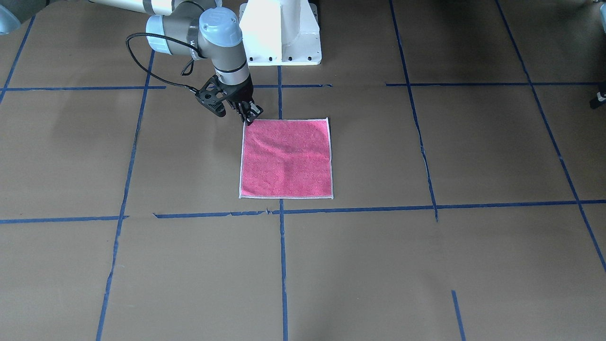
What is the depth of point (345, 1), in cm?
116.1
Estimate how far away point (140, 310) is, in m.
0.729
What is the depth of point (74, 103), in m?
0.939
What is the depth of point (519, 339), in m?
0.737
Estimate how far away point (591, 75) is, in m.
1.077
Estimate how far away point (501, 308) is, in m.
0.762
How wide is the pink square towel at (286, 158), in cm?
24.6
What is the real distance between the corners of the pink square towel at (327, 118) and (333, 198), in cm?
24.0
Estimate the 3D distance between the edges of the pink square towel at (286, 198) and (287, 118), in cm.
24.0
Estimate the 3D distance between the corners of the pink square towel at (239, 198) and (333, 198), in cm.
24.3
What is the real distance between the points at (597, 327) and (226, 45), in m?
1.032
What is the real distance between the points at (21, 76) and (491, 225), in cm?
138.9
